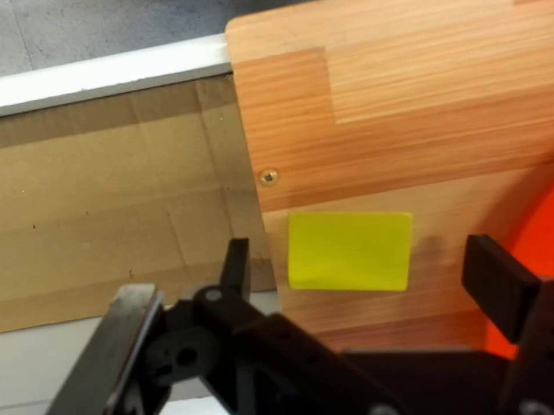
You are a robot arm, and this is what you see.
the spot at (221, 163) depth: 25.8 centimeters
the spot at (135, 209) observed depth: 27.3 centimeters
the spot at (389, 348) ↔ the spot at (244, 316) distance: 11.3 centimeters
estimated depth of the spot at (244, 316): 10.3 centimeters
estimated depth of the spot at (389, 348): 19.1 centimeters
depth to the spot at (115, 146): 25.5 centimeters
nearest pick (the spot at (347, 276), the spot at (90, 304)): The spot at (347, 276)
